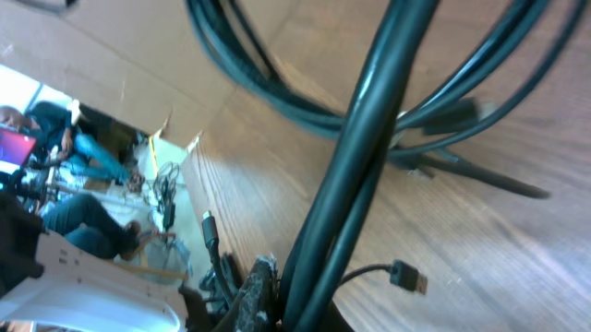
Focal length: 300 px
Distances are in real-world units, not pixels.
The estimated distance from the spot at pixel column 142, row 262 to the spot at pixel column 116, row 162 is 164.6 centimeters.
The estimated distance from the spot at pixel column 552, row 50 to the spot at pixel column 500, row 133 is 11.9 centimeters.
The estimated distance from the spot at pixel column 527, row 112 to the spot at pixel column 17, row 189 is 274.6 centimeters.
The depth of the spot at pixel column 142, row 262 is 216.3 centimeters.
Seen from the camera, the spot at pixel column 552, row 50 lies at a depth of 36.5 centimeters.
The spot at pixel column 17, row 189 has a depth from the camera of 202.9 centimeters.
Checking the spot at pixel column 26, row 29 against the spot at pixel column 527, row 112, the one with less depth is the spot at pixel column 527, row 112.
Along the optical axis, the spot at pixel column 116, row 162 lies beyond the spot at pixel column 500, row 133 by 297.4 centimeters.
